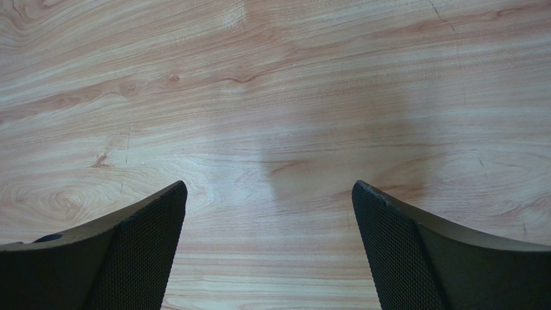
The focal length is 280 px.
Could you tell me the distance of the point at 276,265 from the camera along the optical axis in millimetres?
202

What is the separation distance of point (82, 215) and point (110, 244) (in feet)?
0.779

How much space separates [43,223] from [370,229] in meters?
0.337

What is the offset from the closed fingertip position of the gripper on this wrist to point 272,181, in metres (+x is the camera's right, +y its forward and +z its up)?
(0.001, 0.046, -0.002)

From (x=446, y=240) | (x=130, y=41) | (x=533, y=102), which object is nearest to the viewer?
(x=446, y=240)

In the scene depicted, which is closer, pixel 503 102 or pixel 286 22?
pixel 503 102

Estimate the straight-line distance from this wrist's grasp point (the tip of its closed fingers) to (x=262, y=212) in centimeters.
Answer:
5.8

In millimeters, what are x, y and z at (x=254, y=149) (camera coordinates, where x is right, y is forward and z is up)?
(-13, 198, 3)

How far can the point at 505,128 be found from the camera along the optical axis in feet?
0.479

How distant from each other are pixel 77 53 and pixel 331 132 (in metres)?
0.239

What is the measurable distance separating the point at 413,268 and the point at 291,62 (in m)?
0.139

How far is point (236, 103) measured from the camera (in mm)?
199

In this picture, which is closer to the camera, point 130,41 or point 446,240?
point 446,240

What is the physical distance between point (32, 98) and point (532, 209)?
41.1 centimetres

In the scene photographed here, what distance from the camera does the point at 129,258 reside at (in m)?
0.091

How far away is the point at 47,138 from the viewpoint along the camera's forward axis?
0.277 metres

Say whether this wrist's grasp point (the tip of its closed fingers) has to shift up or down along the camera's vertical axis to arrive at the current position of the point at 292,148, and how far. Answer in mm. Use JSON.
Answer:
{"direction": "up", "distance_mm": 21}

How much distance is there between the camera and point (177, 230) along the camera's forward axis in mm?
137

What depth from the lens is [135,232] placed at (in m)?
0.096

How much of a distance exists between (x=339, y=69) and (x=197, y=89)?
0.105 meters

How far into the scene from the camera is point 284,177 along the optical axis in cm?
19.2

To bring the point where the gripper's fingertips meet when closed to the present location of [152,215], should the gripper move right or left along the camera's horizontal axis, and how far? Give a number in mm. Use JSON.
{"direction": "left", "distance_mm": 46}

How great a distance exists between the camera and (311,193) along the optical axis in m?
0.187

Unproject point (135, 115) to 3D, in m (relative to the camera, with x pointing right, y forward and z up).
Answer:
(-0.115, 0.233, 0.033)

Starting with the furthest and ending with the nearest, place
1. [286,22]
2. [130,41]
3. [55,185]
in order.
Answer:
[55,185] > [130,41] > [286,22]

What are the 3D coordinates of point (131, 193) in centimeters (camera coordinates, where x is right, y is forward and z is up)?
(-12.5, 24.4, -3.4)

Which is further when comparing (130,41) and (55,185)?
(55,185)
